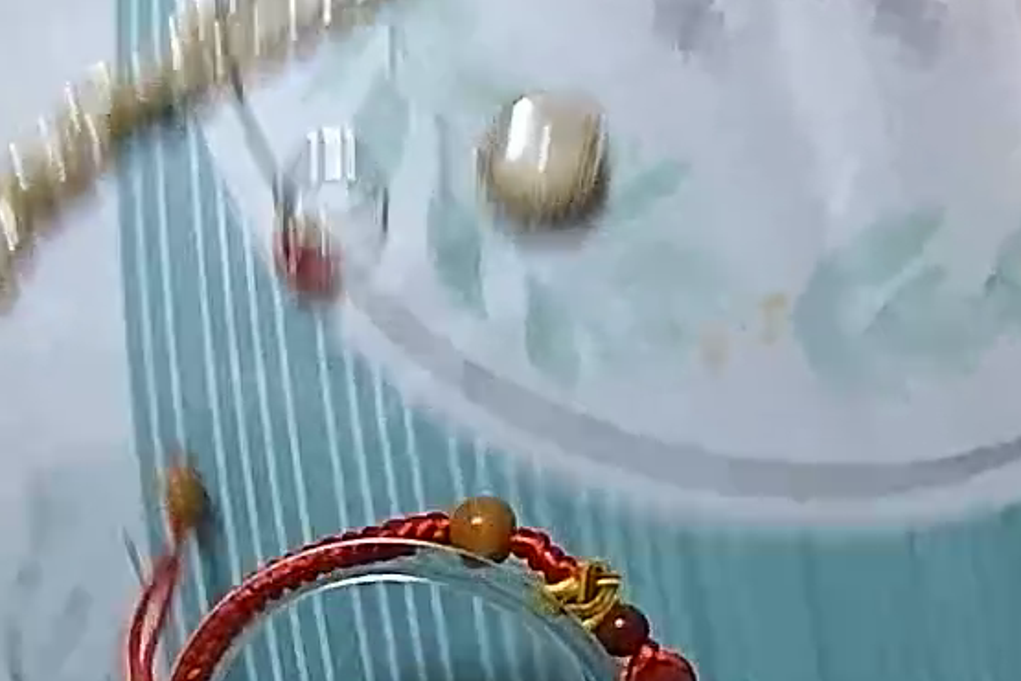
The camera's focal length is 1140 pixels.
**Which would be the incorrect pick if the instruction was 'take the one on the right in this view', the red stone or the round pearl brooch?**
the red stone

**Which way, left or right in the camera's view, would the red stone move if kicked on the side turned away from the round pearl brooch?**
right

